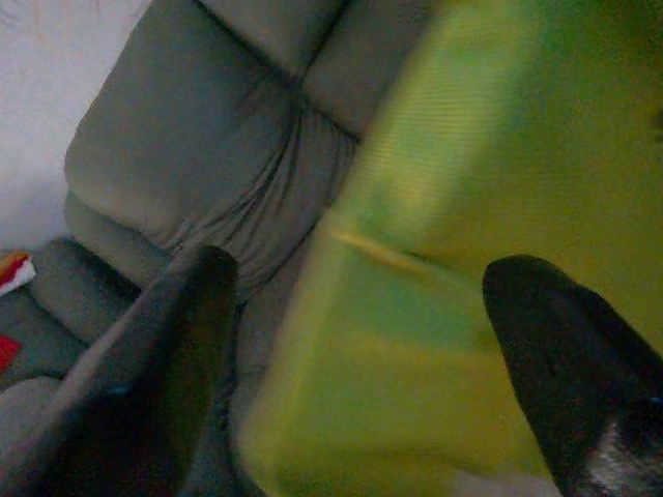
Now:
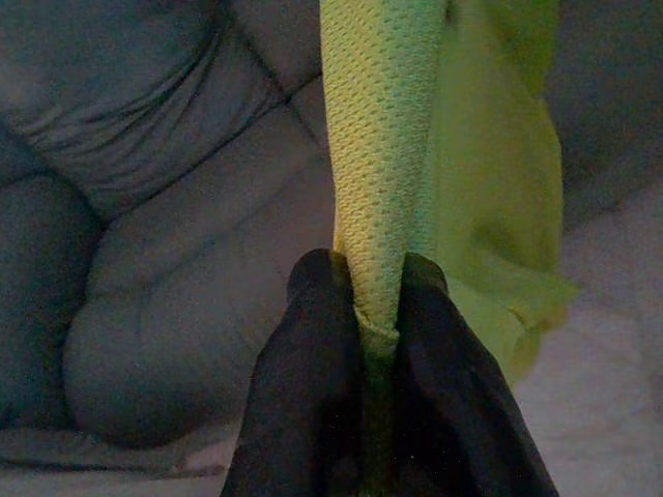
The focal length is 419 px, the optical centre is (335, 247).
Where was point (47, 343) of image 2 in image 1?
[212, 427]
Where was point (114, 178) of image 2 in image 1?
[240, 266]
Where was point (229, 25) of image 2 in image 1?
[306, 105]
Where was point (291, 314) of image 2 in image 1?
on the gripper
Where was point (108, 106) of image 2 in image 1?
[223, 207]
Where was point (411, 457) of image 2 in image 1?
on the gripper
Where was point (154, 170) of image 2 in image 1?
[271, 251]
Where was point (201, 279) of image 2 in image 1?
hidden
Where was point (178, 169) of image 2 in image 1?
[291, 244]
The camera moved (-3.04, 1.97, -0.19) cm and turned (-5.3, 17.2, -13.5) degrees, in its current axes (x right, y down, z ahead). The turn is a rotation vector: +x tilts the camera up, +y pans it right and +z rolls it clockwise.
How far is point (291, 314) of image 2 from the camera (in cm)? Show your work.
Same point in image 1: it moves with the camera, so can't triangulate
Estimated depth ≈ 6.5 cm
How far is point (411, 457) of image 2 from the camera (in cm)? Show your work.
Same point in image 1: it moves with the camera, so can't triangulate
Estimated depth ≈ 6.2 cm
